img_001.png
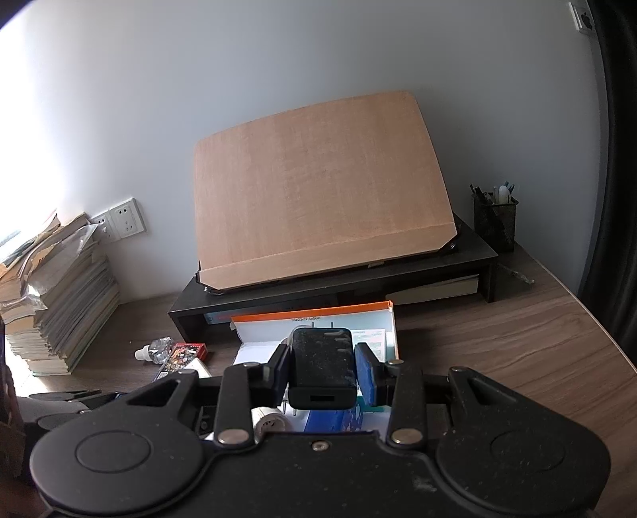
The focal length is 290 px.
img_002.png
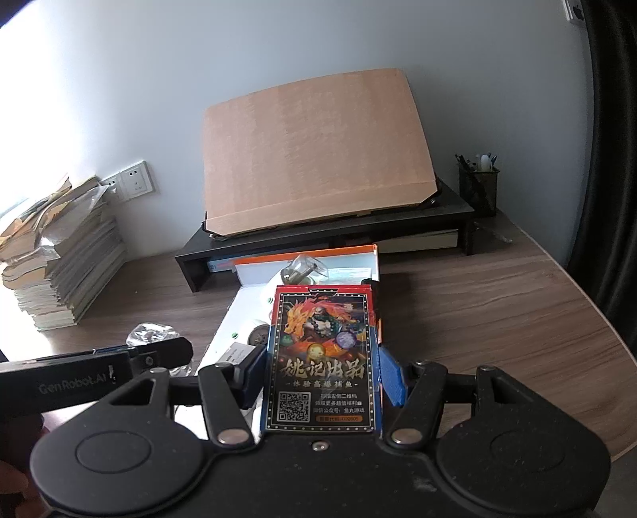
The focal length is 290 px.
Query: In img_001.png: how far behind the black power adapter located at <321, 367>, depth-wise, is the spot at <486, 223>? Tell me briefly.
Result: by 34.4cm
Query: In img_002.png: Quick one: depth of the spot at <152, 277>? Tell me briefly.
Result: Looks like 59.8cm.
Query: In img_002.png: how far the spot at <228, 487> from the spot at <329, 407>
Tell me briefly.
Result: Somewhere around 7.9cm.
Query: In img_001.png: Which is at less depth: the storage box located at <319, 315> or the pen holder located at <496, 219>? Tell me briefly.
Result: The storage box is nearer.
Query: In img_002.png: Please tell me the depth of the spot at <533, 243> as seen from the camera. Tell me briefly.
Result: Depth: 42.0cm.
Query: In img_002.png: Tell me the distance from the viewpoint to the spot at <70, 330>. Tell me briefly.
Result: Roughly 47.8cm from the viewpoint.
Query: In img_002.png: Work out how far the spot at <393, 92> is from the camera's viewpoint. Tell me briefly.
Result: Somewhere near 43.1cm.
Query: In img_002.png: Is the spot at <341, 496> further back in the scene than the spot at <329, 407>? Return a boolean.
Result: False
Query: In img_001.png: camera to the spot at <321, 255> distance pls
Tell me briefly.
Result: Estimated at 39.5cm.
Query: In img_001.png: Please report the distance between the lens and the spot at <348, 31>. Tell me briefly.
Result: The depth is 38.1cm.
